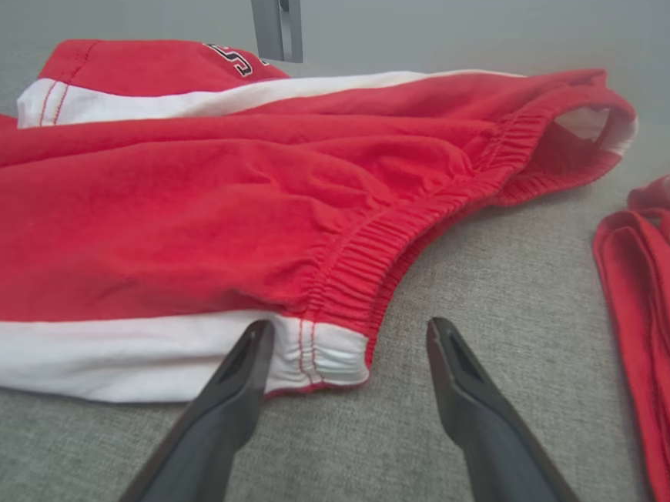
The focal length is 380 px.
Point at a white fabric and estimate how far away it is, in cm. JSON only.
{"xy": [137, 359], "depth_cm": 10.2}
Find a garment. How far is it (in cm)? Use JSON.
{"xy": [202, 194], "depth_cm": 12.5}
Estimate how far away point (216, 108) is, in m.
0.158
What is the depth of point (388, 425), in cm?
10.3
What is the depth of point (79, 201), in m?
0.123
